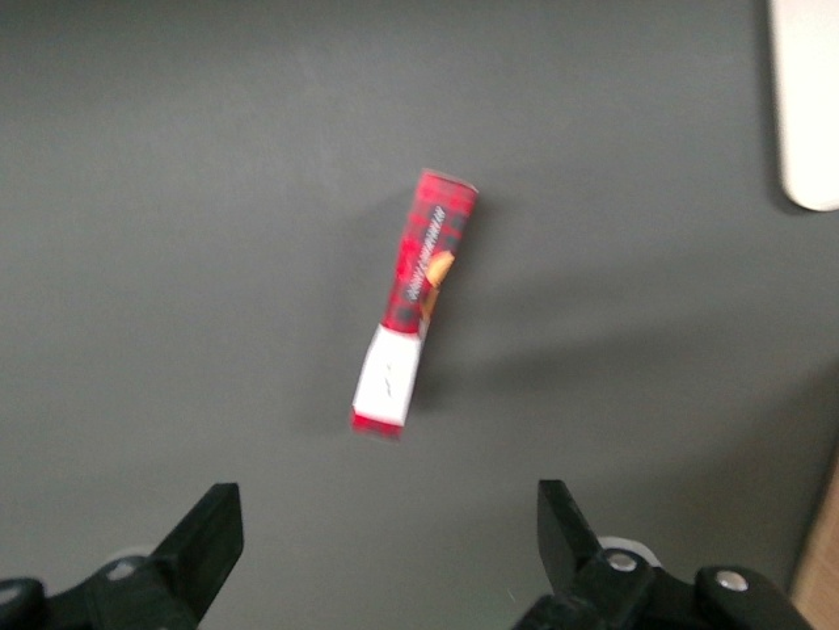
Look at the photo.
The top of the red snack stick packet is four inches above the table.
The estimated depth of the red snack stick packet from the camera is fourteen inches.
